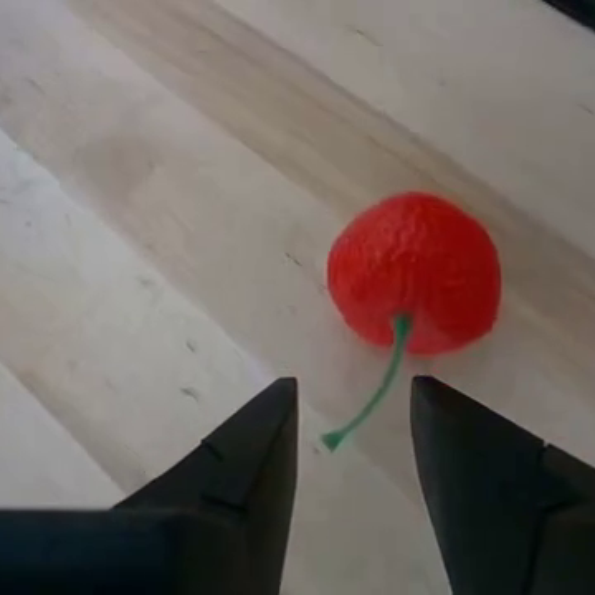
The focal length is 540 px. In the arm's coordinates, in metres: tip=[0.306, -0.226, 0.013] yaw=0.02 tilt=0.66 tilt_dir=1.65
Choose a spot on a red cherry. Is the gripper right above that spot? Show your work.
Red cherry: at (414, 271)
Spot straight below the gripper: (354, 409)
Offset right in the image ≈ 0.012 m
Offset up in the image ≈ 0.025 m
Image right, in the arm's axes = (cos(yaw), sin(yaw)) = (cos(0.02), sin(0.02)) = (1.000, 0.020)
Image up, in the arm's axes = (-sin(yaw), cos(yaw)) = (-0.020, 1.000)
Move = offset right * image right + offset up * image up = 0.012 * (1.000, 0.020) + 0.025 * (-0.020, 1.000) = (0.011, 0.025) m
New position = tip + move = (0.306, -0.226) + (0.011, 0.025) = (0.317, -0.201) m
Length of the move = sqrt(0.011^2 + 0.025^2) = 0.027 m
Lined up (within 0.02 m)? 0.027 >= 0.02, so no
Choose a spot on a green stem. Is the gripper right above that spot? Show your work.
Green stem: at (374, 392)
Spot straight below the gripper: (354, 409)
Offset right in the image ≈ 0.005 m
Offset up in the image ≈ 0.004 m
Image right, in the arm's axes = (cos(yaw), sin(yaw)) = (cos(0.02), sin(0.02)) = (1.000, 0.020)
Image up, in the arm's axes = (-sin(yaw), cos(yaw)) = (-0.020, 1.000)
Move = offset right * image right + offset up * image up = 0.005 * (1.000, 0.020) + 0.004 * (-0.020, 1.000) = (0.005, 0.004) m
New position = tip + move = (0.306, -0.226) + (0.005, 0.004) = (0.311, -0.222) m
Length of the move = sqrt(0.005^2 + 0.004^2) = 0.006 m
Lined up (within 0.02 m)? 0.006 < 0.02, so yes
